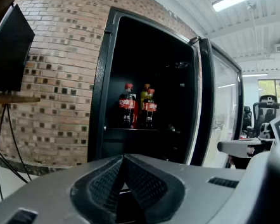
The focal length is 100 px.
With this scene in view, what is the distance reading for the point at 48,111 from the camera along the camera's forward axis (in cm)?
55.3

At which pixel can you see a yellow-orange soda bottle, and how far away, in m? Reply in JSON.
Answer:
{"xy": [144, 93], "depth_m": 0.516}

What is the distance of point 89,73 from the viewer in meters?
0.70

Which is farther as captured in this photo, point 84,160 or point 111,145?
point 84,160

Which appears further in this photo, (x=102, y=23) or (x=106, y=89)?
(x=102, y=23)

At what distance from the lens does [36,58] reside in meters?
0.43

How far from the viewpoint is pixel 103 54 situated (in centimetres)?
19.5

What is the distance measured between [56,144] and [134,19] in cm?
97.8

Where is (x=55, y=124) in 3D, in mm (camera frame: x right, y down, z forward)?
(-679, 113, 590)

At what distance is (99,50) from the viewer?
191 mm

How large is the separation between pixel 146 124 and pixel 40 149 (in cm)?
91.4

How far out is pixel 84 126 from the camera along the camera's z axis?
73.1 centimetres

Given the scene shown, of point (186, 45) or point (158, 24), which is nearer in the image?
point (158, 24)

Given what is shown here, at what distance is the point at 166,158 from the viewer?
438 millimetres

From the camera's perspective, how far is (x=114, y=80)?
490 millimetres

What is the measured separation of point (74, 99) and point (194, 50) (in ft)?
2.79

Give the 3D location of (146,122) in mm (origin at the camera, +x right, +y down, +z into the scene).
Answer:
(26, 44, 411)

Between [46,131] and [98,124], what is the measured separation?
75.2 centimetres
